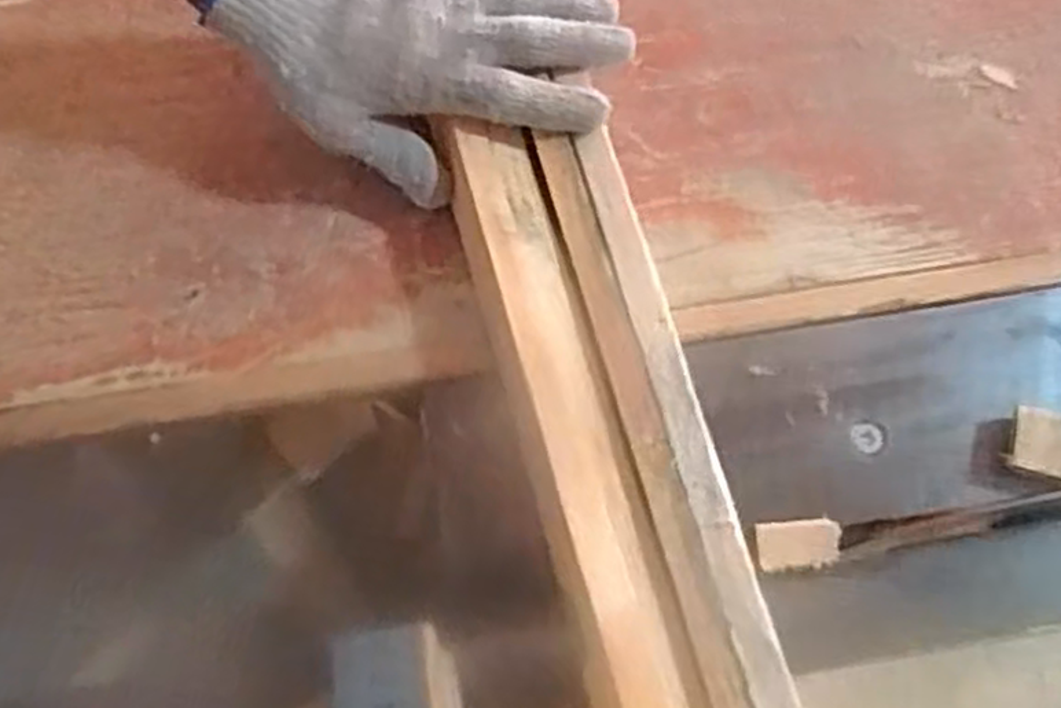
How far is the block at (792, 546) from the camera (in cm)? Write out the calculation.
Edges: (755, 549), (840, 542)
Real size ~ 3.9 cm
Size in pixels = sqrt((840 - 755)**2 + (549 - 542)**2) = 85 px
Focal length ~ 1000 px
Distance from the camera = focal length * real size / size in pixels = 1000 * 3.9 / 85 = 45.9 cm
